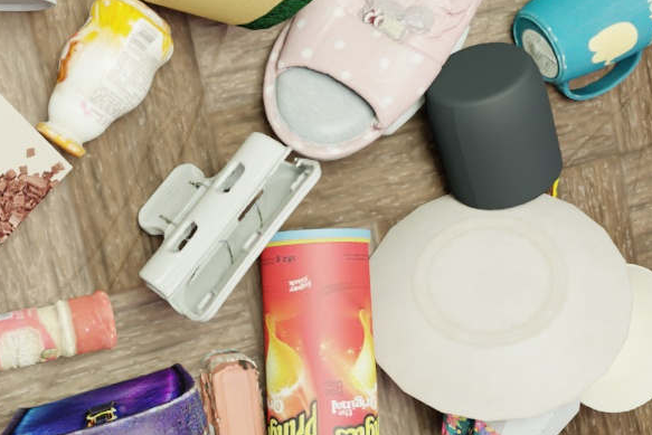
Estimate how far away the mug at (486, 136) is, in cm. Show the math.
Edges: (471, 46), (515, 206)
Physical span ≈ 12.2 cm
Span in the image = √((515 − 471)² + (206 − 46)²) = 166 px
Focal length ≈ 1030 px
Depth = focal length × physical span / span in the image = 1030 × 12.2 / 166 = 75.7 cm
